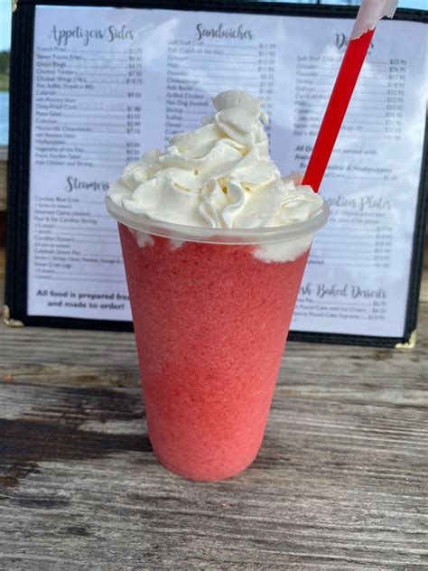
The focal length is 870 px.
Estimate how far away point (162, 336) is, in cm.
39.6
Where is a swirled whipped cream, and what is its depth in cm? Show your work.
Location: (217, 174)
Endpoints: (110, 185), (300, 176)
Apparent size = sqrt((300 - 110)^2 + (185 - 176)^2) = 190 px
Physical size: about 8.5 cm
Depth = focal length * physical size / apparent size = 870 * 8.5 / 190 = 38.9 cm
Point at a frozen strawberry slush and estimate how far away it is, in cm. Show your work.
Location: (208, 347)
Endpoints: (204, 244), (211, 479)
Apparent size = sqrt((211 - 204)^2 + (479 - 244)^2) = 235 px
Physical size: about 10.7 cm
Depth = focal length * physical size / apparent size = 870 * 10.7 / 235 = 39.6 cm
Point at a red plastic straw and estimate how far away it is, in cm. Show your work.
Location: (336, 108)
Endpoints: (311, 184), (368, 31)
Apparent size = sqrt((368 - 311)^2 + (184 - 31)^2) = 163 px
Physical size: about 7.5 cm
Depth = focal length * physical size / apparent size = 870 * 7.5 / 163 = 40.0 cm
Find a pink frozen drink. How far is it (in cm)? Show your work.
Location: (212, 284)
Endpoints: (204, 479), (220, 94)
Apparent size = sqrt((220 - 204)^2 + (479 - 94)^2) = 385 px
Physical size: about 17.3 cm
Depth = focal length * physical size / apparent size = 870 * 17.3 / 385 = 39.1 cm
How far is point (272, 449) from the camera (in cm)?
43.8
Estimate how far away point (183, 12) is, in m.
0.523
